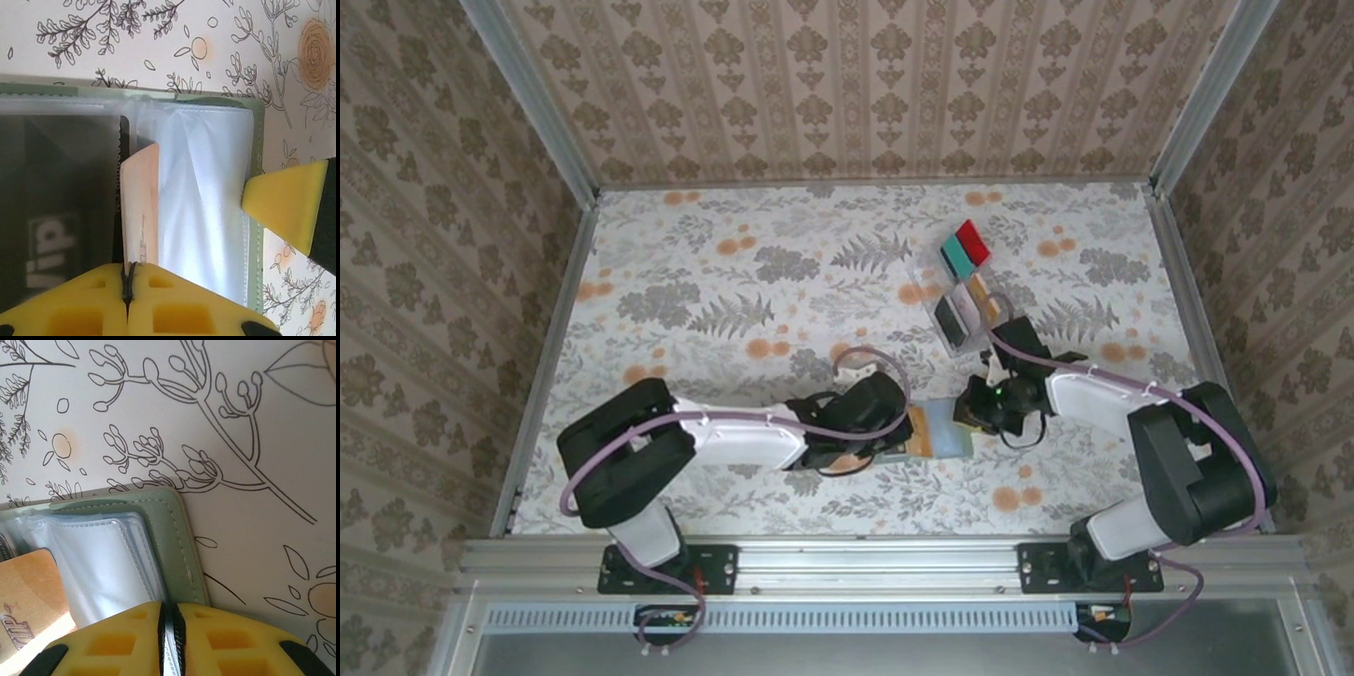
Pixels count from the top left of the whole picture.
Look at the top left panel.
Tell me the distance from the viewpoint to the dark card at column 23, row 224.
10.1cm
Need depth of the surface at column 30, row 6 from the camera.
9.8cm
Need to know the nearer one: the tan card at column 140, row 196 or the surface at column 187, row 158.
the tan card at column 140, row 196
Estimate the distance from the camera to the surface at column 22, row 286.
10.4cm
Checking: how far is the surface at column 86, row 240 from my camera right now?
11.6cm
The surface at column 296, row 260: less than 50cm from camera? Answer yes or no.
yes
